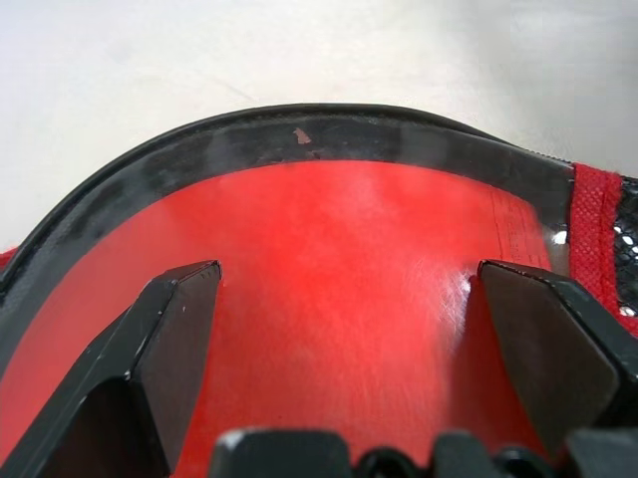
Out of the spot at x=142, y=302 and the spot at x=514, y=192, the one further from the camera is the spot at x=514, y=192.
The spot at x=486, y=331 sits ten centimetres from the camera.
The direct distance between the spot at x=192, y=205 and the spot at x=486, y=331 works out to nine centimetres.
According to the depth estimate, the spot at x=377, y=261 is eleven centimetres from the camera.
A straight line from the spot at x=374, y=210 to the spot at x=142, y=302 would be seven centimetres long.
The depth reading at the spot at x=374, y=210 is twelve centimetres.
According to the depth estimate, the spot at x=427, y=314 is ten centimetres from the camera.
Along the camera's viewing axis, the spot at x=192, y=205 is twelve centimetres out.
